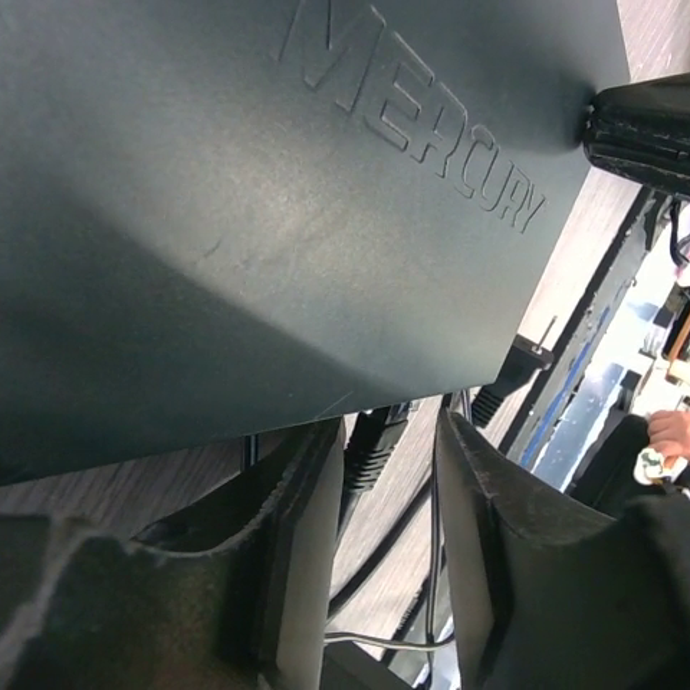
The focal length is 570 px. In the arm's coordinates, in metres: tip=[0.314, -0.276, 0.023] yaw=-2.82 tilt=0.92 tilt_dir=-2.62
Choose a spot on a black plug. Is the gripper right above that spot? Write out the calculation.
Black plug: at (528, 358)
Where the gripper would land: (383, 417)
Offset right in the picture ≈ 0.085 m
Offset up in the picture ≈ -0.039 m (as if seen from straight overhead; perspective puts the point's pixel above the landing spot)
Picture right, in the arm's axes = (cos(yaw), sin(yaw)) = (cos(-2.82), sin(-2.82)) = (-0.949, -0.316)
Picture up, in the arm's axes = (-sin(yaw), cos(yaw)) = (0.316, -0.949)
Move = offset right * picture right + offset up * picture up = 0.085 * (-0.949, -0.316) + (-0.039) * (0.316, -0.949) = (-0.093, 0.010) m
New position = tip + move = (0.314, -0.276) + (-0.093, 0.010) = (0.221, -0.266) m
Distance to move = sqrt((-0.093)^2 + 0.010^2) = 0.094 m
Lined up (within 0.02 m)? 0.094 >= 0.02, so no
